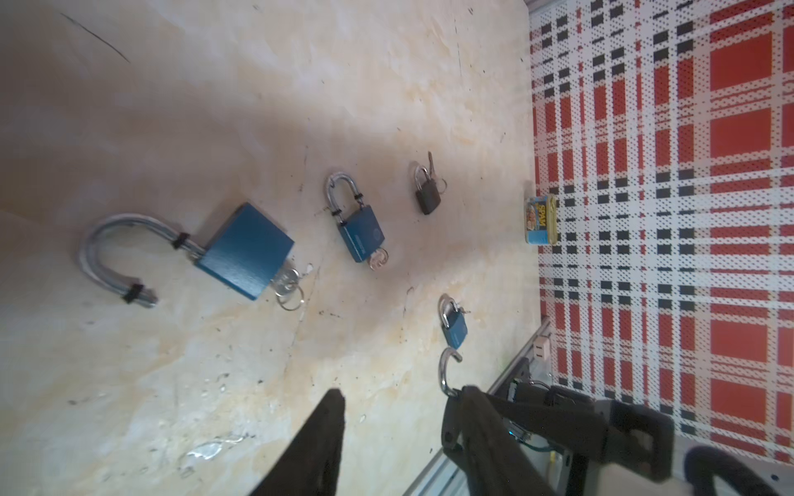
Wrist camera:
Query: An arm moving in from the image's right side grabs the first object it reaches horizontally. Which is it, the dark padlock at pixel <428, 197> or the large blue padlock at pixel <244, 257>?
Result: the dark padlock
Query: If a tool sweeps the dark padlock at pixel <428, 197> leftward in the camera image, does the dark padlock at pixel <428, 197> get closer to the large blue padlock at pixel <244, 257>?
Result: yes
